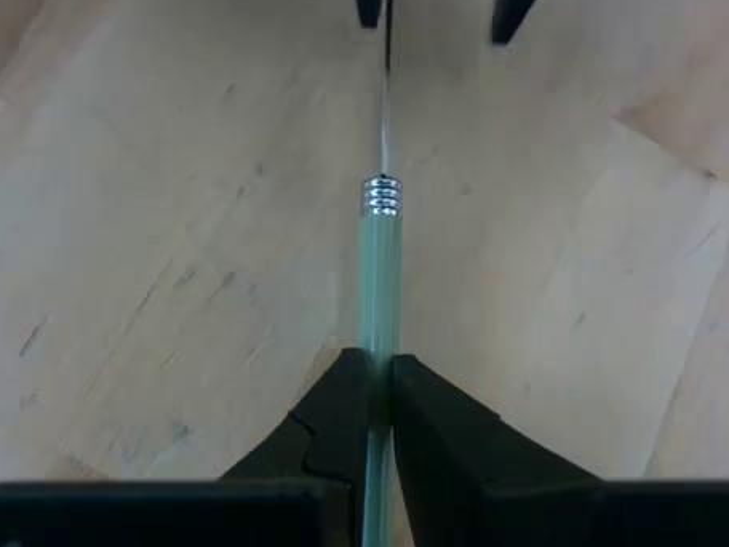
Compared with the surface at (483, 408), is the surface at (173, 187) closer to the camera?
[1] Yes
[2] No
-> 2
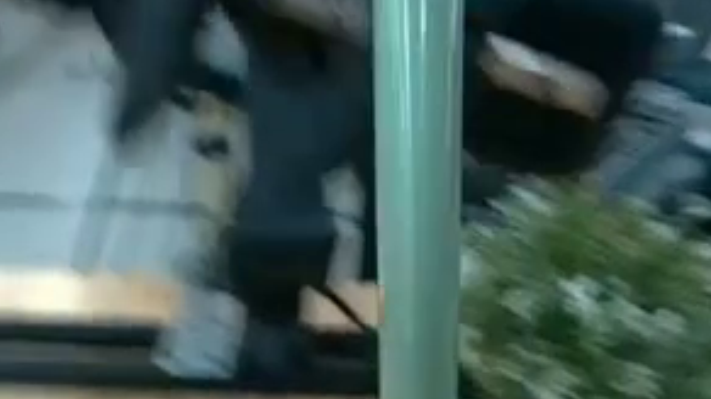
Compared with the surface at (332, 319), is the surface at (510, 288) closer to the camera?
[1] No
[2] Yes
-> 2
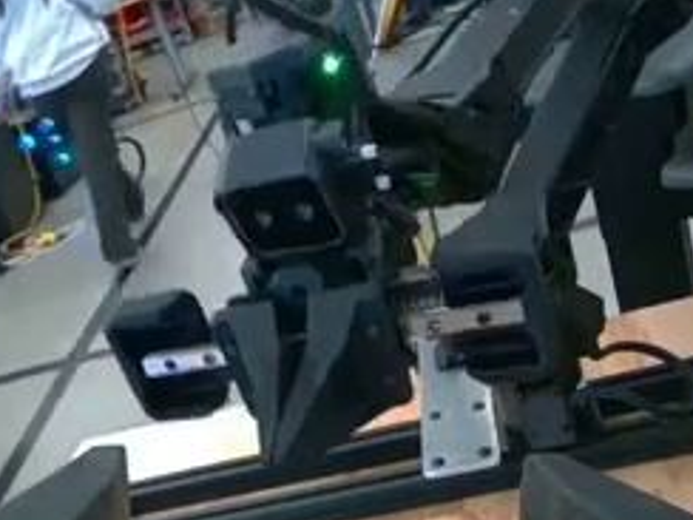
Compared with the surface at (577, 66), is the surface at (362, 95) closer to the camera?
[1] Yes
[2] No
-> 1
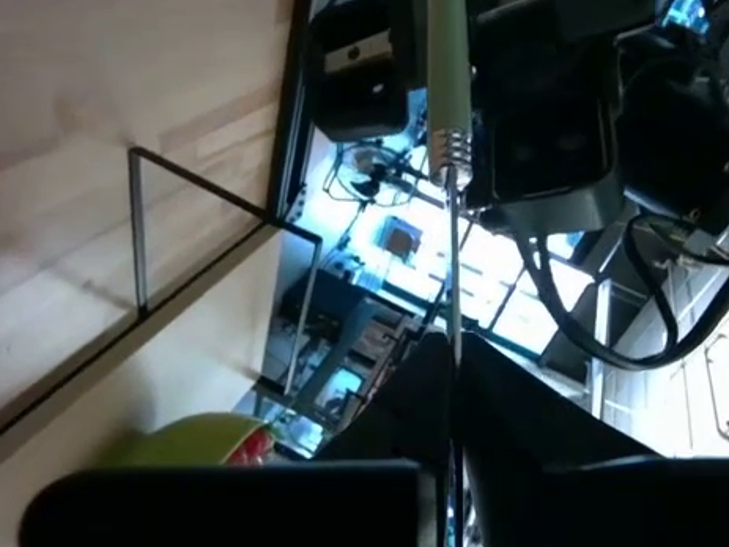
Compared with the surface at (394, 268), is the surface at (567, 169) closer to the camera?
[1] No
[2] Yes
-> 2
